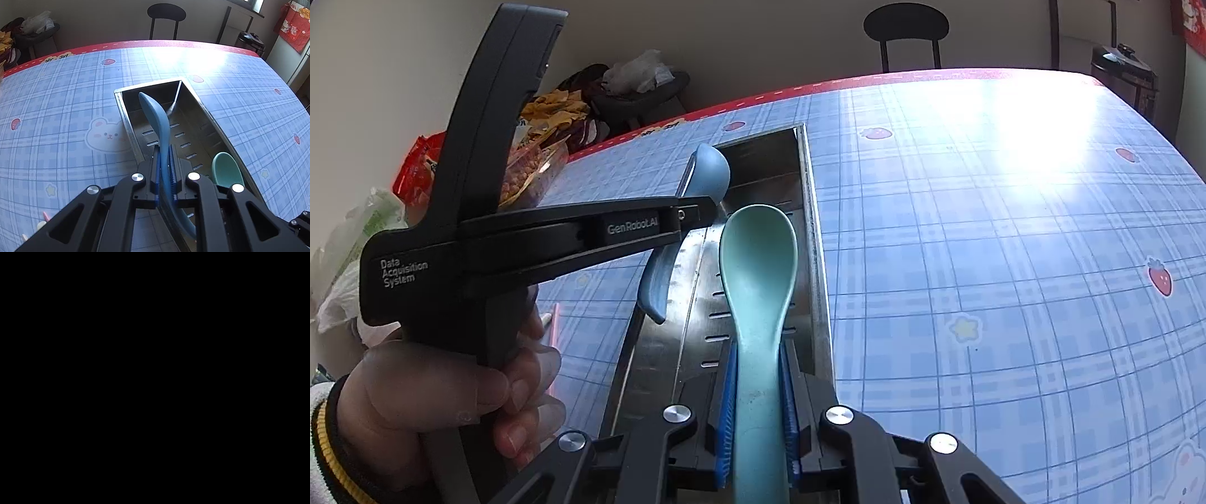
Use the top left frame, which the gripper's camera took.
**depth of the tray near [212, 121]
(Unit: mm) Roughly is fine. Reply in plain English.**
Roughly 150 millimetres from the viewpoint.

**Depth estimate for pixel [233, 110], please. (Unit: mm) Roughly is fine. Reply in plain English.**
It's about 219 millimetres away.

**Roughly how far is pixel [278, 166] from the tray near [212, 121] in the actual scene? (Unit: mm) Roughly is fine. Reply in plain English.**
The distance is about 157 millimetres.

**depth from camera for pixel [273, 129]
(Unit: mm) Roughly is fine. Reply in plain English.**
204 millimetres or so.

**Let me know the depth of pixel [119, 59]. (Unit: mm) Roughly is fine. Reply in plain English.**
Roughly 268 millimetres from the viewpoint.

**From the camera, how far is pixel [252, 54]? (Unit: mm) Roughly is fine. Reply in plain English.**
396 millimetres from the camera.

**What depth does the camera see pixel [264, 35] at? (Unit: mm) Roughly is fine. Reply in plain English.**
It's 1051 millimetres away.

